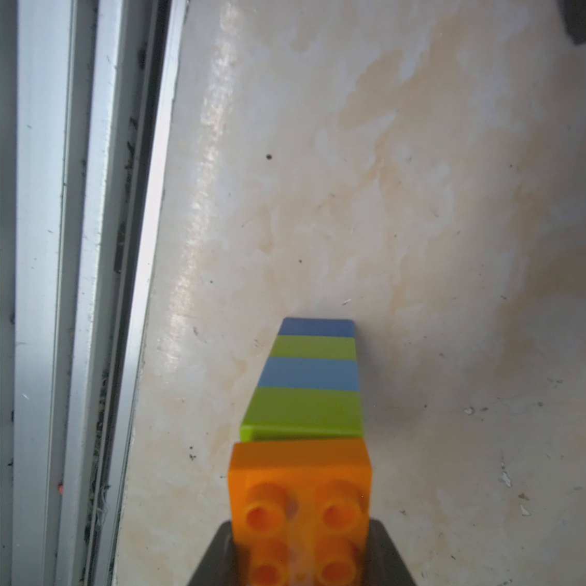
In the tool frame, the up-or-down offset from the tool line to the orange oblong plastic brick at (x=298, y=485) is three centimetres up.
